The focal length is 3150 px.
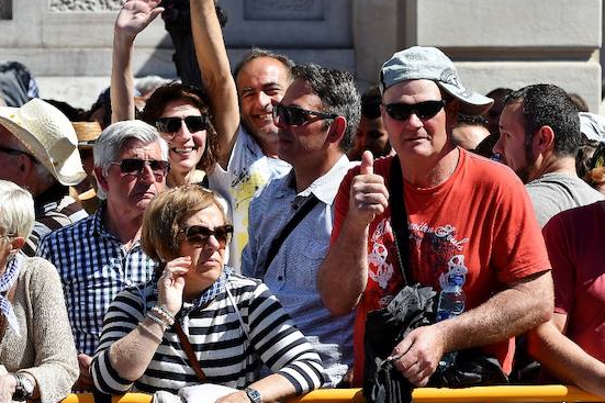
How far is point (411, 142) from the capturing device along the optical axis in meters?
9.93

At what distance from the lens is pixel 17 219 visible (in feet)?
31.5

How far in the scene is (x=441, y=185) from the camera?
9.99 metres

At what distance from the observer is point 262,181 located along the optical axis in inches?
469

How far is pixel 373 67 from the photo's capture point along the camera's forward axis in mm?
23001

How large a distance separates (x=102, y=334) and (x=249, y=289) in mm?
477

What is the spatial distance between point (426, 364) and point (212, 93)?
3.08m

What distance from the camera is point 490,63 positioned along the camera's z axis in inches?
869

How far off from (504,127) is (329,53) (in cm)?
1055

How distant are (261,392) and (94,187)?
18.2 feet

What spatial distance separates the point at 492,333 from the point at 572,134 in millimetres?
2837

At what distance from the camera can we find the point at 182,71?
1555 cm

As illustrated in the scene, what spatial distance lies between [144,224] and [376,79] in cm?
1334

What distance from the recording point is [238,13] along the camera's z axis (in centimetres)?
2304

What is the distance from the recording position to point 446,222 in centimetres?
990

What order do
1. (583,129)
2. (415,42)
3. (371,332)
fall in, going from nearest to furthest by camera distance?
(371,332) → (583,129) → (415,42)

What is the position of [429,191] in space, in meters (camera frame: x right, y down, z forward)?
(0.40, -0.03, 10.00)

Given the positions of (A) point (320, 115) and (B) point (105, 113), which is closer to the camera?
(A) point (320, 115)

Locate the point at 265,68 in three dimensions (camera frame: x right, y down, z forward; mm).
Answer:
(-150, -534, 12660)

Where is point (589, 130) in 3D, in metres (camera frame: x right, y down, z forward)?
(1.41, -0.35, 15.51)

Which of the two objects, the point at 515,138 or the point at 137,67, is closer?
the point at 515,138

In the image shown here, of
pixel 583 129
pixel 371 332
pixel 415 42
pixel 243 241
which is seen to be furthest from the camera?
pixel 415 42

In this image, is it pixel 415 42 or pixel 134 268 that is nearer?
pixel 134 268
